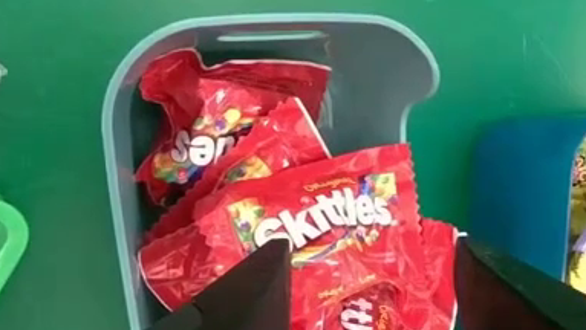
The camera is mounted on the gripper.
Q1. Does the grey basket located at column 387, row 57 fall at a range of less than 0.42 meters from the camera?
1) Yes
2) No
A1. 1)

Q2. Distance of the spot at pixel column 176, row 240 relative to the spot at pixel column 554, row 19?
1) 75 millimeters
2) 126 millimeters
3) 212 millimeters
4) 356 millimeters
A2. 3)

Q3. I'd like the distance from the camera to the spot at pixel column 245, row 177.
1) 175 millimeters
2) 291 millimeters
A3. 1)

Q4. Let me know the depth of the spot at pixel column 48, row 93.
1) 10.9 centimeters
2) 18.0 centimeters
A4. 2)

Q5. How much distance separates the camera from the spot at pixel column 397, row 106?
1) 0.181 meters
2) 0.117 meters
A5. 1)

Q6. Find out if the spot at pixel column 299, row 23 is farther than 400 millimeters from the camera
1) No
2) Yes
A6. 1)

